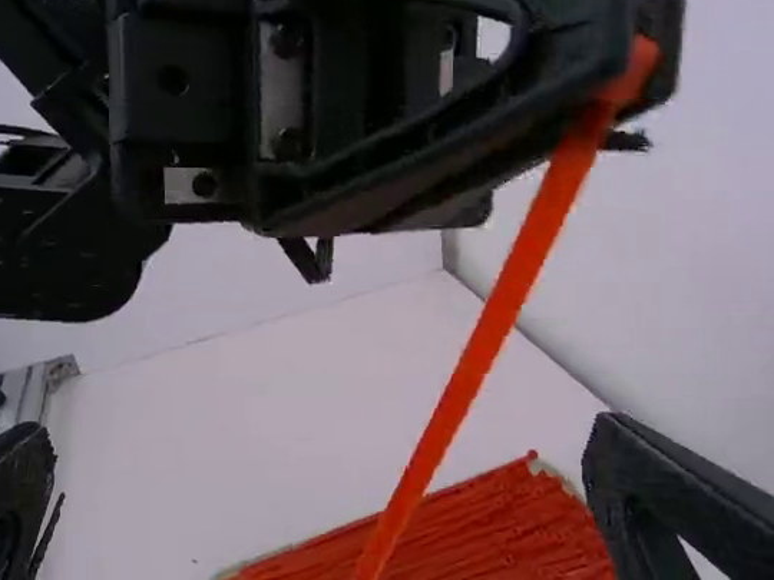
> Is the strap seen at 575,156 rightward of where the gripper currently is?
yep
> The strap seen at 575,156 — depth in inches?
3.1 inches
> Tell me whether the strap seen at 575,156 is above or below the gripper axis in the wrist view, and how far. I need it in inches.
up: 1.9 inches
